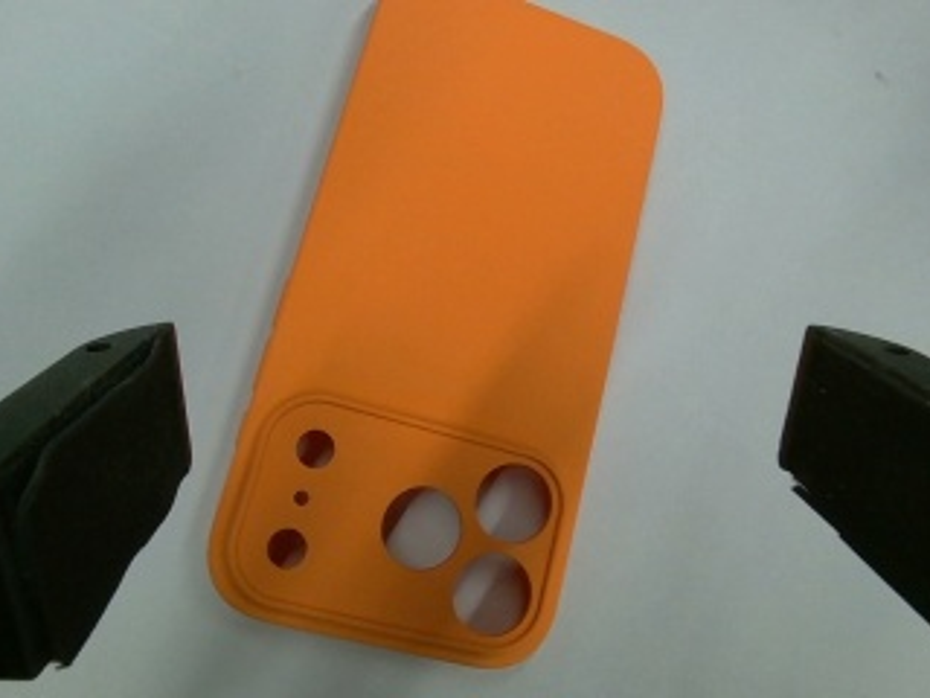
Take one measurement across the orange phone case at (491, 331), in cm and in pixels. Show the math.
Actual size ~ 7.5 cm
Edges: (287, 288), (608, 357)
Size in pixels = sqrt((608 - 287)**2 + (357 - 288)**2) = 328 px
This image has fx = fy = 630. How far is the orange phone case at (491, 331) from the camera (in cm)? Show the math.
Distance = focal length * actual size / size in pixels = 630 * 7.5 / 328 = 14.4 cm
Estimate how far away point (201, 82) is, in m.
0.149
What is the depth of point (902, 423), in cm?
7.1
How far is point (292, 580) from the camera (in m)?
0.127
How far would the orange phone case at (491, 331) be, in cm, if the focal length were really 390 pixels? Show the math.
Distance = focal length * actual size / size in pixels = 390 * 7.5 / 328 = 8.9 cm
